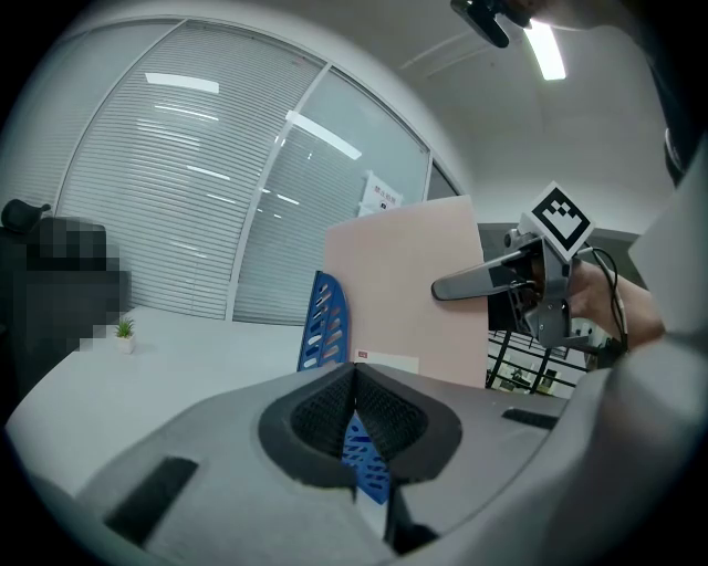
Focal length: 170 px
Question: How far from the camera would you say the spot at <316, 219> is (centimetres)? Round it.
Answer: It's roughly 82 cm from the lens.

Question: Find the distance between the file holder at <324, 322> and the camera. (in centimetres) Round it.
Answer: Close to 25 cm.

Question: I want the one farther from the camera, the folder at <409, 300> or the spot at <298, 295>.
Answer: That would be the spot at <298, 295>.

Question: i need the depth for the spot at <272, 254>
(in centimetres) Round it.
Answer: The camera is 73 cm from the spot at <272, 254>.

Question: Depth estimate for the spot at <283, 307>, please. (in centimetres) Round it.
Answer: Approximately 79 cm.

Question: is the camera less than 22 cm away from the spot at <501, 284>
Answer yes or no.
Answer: Yes

